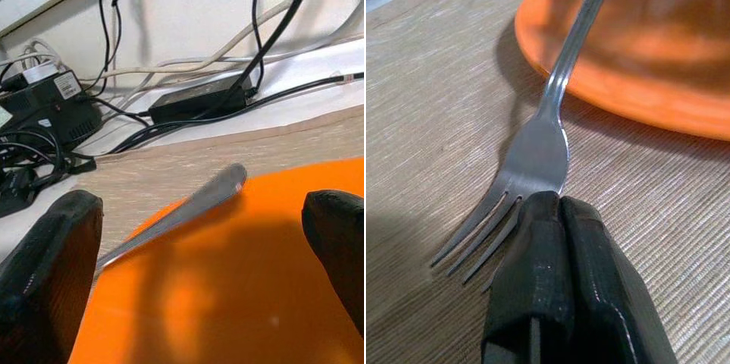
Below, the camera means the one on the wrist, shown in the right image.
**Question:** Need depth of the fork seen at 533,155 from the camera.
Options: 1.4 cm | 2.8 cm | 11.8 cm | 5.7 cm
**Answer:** 11.8 cm

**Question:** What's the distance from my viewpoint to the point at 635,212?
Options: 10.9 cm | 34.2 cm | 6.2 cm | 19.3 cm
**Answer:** 10.9 cm

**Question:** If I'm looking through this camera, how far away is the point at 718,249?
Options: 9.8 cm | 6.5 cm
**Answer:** 9.8 cm

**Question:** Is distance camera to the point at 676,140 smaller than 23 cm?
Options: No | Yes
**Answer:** Yes

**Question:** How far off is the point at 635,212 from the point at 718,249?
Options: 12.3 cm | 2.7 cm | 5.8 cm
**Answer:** 2.7 cm

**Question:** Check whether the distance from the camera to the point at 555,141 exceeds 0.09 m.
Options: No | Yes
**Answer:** Yes

